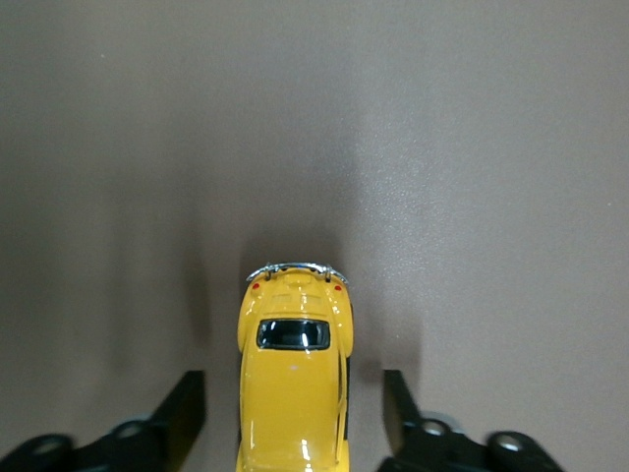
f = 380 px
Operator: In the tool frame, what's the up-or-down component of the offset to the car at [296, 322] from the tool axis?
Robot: Up by 40 millimeters
